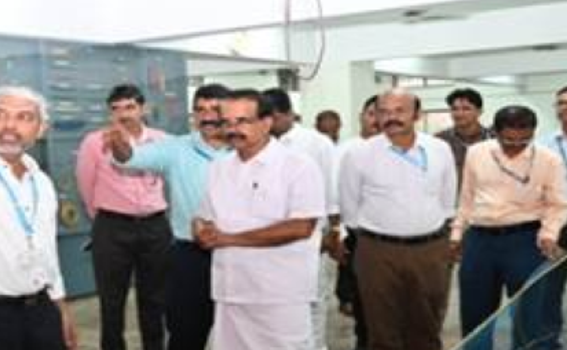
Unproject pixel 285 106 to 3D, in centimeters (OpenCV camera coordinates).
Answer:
(0, -30, 402)

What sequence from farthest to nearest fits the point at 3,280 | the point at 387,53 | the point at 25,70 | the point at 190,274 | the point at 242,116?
the point at 387,53
the point at 25,70
the point at 190,274
the point at 242,116
the point at 3,280

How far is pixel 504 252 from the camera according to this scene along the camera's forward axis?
3861 millimetres

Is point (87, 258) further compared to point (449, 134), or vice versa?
point (87, 258)

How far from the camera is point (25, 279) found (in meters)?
2.44

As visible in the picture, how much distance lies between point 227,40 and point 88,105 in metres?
1.92

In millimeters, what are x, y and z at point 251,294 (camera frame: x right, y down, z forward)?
(-105, 381, 2847)

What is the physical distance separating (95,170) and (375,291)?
1579mm

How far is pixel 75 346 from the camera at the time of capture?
2.76m

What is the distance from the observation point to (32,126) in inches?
100

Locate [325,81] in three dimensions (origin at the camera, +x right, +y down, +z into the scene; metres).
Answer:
(0.51, -1.17, 11.46)

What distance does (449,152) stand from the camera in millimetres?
3831

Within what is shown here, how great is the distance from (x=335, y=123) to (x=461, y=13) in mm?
2227

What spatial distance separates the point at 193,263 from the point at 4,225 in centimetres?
113

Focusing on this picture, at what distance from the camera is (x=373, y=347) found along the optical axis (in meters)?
3.65

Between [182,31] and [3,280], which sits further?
[182,31]

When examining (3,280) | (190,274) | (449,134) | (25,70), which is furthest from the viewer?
(25,70)

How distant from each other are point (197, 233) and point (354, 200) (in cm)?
110

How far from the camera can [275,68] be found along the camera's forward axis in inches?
421

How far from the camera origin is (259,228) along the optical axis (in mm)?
2848

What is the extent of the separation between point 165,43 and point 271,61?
86.8 inches

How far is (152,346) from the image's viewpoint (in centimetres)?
421

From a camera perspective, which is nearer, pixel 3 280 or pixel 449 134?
pixel 3 280
